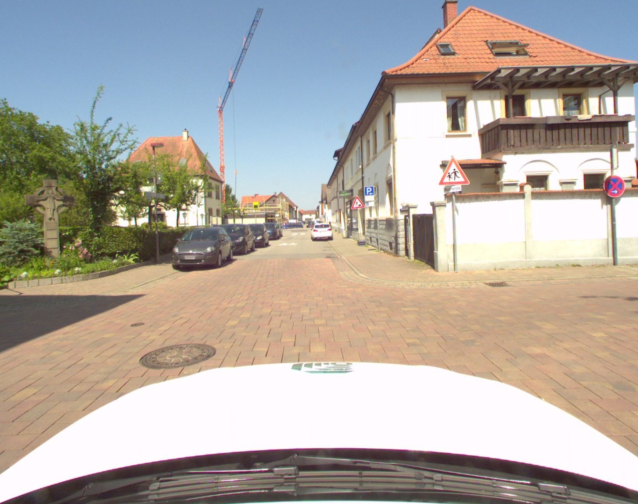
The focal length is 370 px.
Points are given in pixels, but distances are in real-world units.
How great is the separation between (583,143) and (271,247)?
18420 mm

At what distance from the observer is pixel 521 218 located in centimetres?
1007

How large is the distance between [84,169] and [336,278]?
8.91 meters

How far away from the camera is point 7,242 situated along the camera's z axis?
37.0 ft

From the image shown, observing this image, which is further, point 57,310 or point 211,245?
point 211,245

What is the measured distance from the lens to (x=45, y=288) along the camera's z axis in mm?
9950

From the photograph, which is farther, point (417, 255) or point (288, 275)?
point (417, 255)

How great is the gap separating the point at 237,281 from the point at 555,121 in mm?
11614

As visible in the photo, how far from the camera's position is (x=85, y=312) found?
714cm

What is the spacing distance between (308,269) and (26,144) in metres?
59.5

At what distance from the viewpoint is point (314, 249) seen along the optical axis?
71.9ft

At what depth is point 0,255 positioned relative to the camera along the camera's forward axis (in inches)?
452

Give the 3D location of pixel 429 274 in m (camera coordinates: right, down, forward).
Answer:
(2.86, 0.55, 9.83)

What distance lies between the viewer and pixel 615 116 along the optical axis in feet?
40.7

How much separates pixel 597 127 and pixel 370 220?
36.1ft

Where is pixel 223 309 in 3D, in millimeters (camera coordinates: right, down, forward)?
(-1681, 982, 6744)

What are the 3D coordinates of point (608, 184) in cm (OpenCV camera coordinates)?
(773, -178, 995)

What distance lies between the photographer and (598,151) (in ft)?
41.3

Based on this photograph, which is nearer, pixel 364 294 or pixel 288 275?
pixel 364 294

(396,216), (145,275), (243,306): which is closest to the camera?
(243,306)

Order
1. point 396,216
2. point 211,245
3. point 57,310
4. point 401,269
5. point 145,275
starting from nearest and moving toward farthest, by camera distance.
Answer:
1. point 57,310
2. point 401,269
3. point 145,275
4. point 211,245
5. point 396,216

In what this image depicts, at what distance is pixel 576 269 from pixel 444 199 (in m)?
5.42

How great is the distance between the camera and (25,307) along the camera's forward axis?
8.04 m
